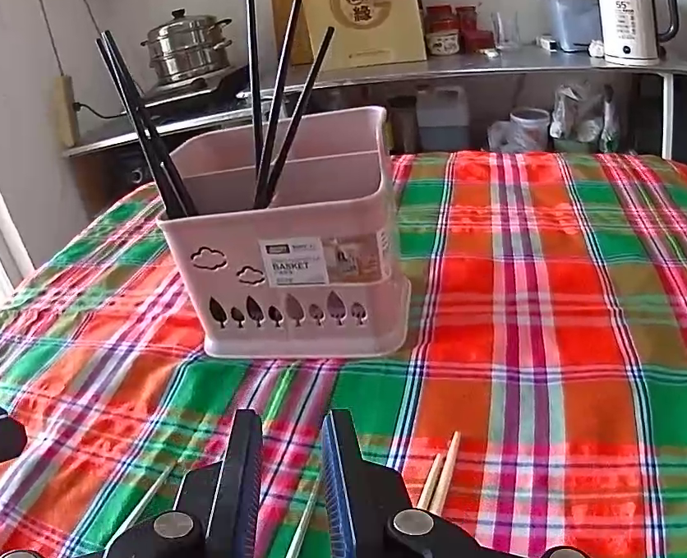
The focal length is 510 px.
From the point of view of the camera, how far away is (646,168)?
511mm

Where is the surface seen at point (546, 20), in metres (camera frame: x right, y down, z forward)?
(0.651, -0.802, 1.341)

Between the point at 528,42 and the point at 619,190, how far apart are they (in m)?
1.119

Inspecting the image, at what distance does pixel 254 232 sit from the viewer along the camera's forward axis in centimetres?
29.6

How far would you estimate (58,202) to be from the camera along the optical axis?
4.607 ft

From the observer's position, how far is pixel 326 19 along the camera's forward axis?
1247 mm

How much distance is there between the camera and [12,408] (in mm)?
326

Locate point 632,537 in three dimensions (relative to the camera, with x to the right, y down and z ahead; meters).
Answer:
(0.137, 0.115, 0.184)

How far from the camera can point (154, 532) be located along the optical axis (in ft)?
0.226

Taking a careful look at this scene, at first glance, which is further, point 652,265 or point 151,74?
point 151,74

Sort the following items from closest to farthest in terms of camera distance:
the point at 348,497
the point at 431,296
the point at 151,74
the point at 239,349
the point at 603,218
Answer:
the point at 348,497, the point at 239,349, the point at 431,296, the point at 603,218, the point at 151,74

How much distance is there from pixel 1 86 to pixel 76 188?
43.3cm

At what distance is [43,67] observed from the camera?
127.3 cm

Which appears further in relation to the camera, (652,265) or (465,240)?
(465,240)

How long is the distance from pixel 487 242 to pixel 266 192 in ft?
0.704

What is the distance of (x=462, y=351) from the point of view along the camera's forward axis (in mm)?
310

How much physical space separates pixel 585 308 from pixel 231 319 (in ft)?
0.813

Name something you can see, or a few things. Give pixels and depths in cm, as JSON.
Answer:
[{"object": "kettle", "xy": [633, 16], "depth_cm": 91.1}, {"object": "plaid tablecloth", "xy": [620, 365], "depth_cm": 27.2}, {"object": "counter", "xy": [538, 65], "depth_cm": 106.6}, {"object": "pink divided basket", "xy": [300, 274], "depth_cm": 30.8}]
